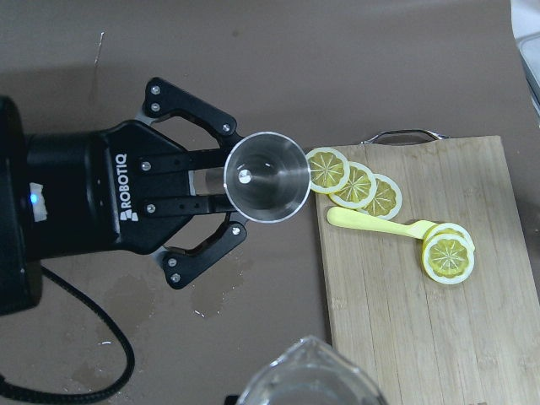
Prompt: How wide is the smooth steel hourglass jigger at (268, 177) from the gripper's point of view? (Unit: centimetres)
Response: About 5.0 cm

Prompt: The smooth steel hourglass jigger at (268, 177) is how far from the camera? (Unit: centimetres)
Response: About 24.9 cm

